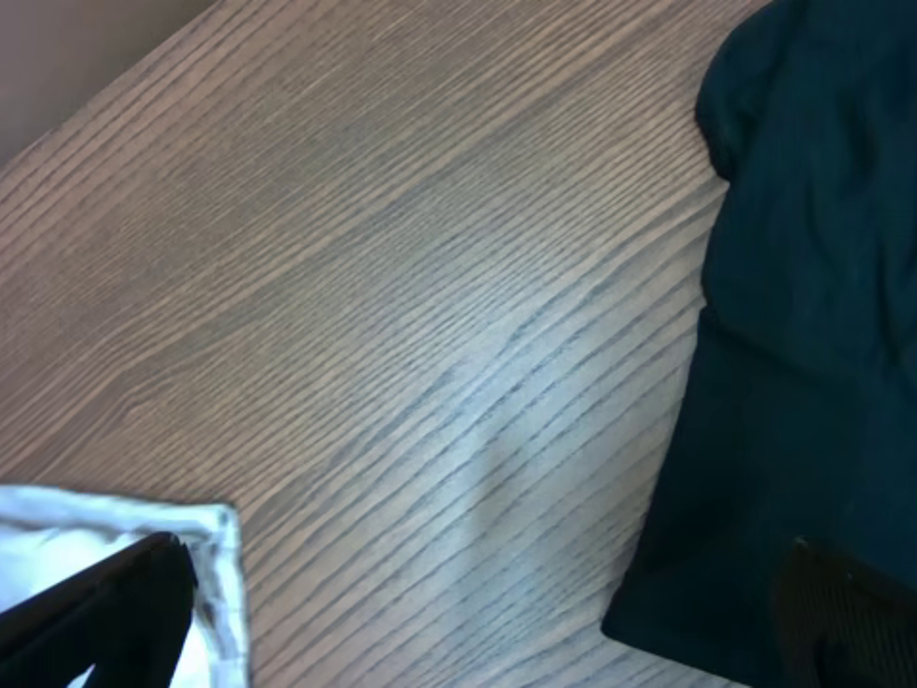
**how far is the black T-shirt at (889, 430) off the gripper centerline, left or right?**
Right 17.1 centimeters

**What is the depth gap between the gripper fingertips and the black T-shirt, along the approach direction only?**
Roughly 15.0 centimeters

